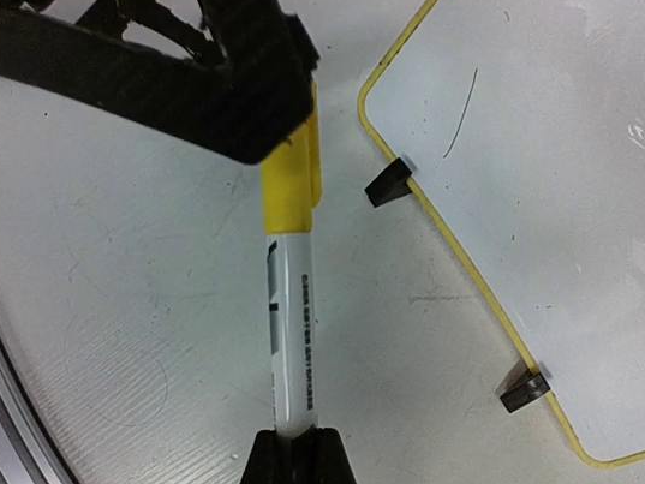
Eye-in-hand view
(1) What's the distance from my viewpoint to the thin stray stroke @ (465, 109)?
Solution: Roughly 21.7 cm
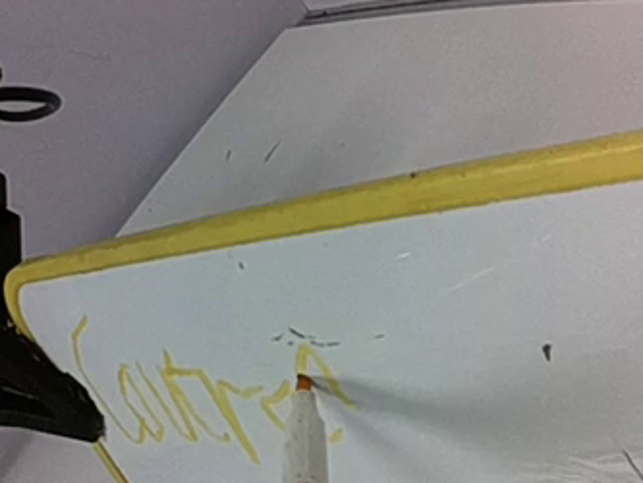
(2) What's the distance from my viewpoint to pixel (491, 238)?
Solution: Roughly 10.4 cm
